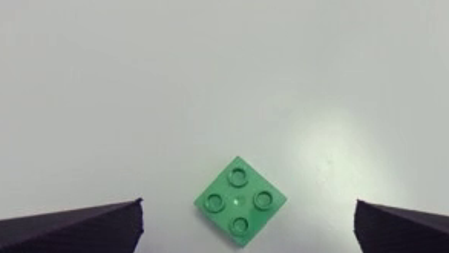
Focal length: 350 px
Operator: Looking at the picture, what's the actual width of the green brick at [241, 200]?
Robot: 3.1cm
